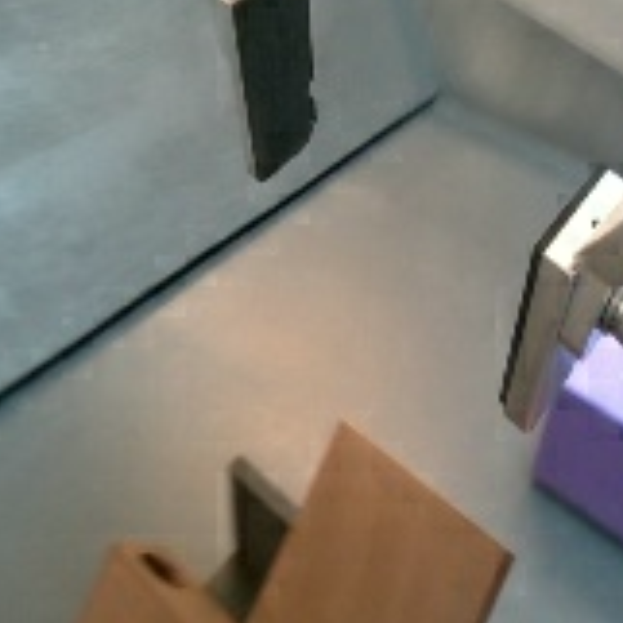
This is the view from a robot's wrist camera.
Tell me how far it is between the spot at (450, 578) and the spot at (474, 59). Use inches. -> I'd say 19.0 inches.
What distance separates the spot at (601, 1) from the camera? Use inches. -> Looks like 2.7 inches.
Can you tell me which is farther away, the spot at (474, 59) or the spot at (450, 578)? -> The spot at (474, 59) is further away.
